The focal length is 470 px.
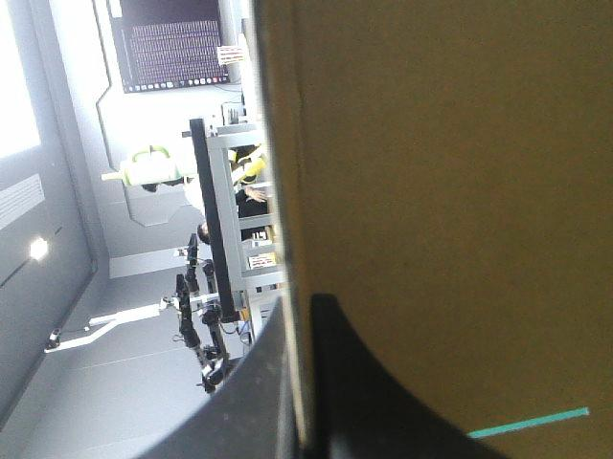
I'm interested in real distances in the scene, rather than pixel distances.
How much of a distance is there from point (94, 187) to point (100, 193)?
3.39 inches

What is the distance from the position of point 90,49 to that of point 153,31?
73.1 centimetres

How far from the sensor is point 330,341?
3.59 inches

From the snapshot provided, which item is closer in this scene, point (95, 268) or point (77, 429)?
point (77, 429)

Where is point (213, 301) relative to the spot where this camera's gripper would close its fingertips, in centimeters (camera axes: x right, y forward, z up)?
(-46.1, 231.0, -46.1)

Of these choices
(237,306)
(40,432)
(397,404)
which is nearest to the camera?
(397,404)

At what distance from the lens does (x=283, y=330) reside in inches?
3.75

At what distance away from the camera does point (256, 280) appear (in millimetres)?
2117

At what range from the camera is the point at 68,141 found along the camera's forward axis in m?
5.049

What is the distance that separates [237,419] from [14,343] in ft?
15.285

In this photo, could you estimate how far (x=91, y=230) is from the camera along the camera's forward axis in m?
5.267

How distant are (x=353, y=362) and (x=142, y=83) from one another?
5867 millimetres

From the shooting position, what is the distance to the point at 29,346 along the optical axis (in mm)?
4120

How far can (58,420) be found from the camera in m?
3.612

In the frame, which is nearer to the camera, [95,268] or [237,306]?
[237,306]

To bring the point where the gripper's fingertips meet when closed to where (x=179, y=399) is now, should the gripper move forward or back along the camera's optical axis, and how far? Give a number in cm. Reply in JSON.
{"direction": "forward", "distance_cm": 371.3}

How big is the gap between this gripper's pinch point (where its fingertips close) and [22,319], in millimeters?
4709

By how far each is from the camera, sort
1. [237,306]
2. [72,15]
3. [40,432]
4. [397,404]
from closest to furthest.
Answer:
[397,404], [237,306], [40,432], [72,15]

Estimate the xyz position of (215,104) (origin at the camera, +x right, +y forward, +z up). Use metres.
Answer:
(-1.079, 5.833, 1.249)

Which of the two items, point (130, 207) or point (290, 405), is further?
point (130, 207)

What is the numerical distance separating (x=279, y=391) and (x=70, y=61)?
5786 mm

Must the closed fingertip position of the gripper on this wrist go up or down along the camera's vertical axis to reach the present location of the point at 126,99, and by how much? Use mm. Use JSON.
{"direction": "up", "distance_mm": 1239}

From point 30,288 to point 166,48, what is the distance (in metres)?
2.988

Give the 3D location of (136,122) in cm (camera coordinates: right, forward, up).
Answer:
(-190.6, 545.7, 95.6)

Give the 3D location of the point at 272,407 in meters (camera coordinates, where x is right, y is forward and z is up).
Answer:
(-0.004, 0.071, -0.030)

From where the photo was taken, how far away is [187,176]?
2.277 meters

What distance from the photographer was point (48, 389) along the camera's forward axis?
3.958 meters
